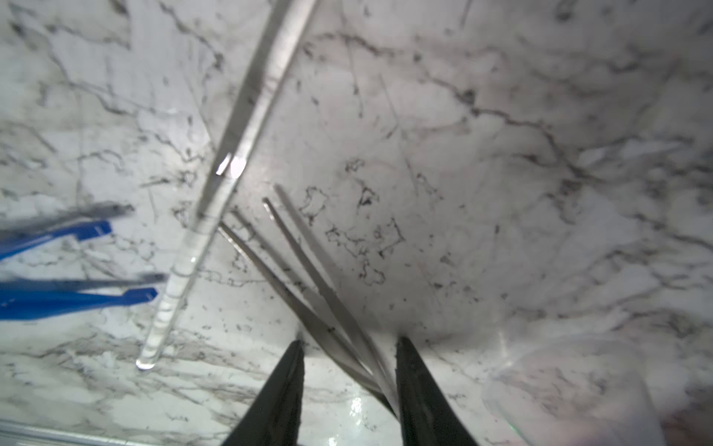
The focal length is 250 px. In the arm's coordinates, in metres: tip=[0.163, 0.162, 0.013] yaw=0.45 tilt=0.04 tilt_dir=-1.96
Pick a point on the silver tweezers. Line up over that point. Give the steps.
Silver tweezers: at (339, 312)
Spot straight below the gripper: (343, 350)
Offset right in the image ≈ -0.002 m
Offset up in the image ≈ 0.020 m
Image right, in the arm's axes = (cos(yaw), sin(yaw)) = (cos(0.45), sin(0.45)) = (0.900, 0.435)
Image up, in the arm's axes = (-sin(yaw), cos(yaw)) = (-0.435, 0.900)
Move = offset right × image right + offset up × image up = -0.002 × (0.900, 0.435) + 0.020 × (-0.435, 0.900) = (-0.010, 0.017) m
Target = tip + move = (0.163, 0.162) + (-0.010, 0.017) = (0.153, 0.179) m
Distance to move = √((-0.010)² + 0.017²) = 0.01972 m
Lined up already (within 0.02 m)? 0.01972 < 0.02, so yes
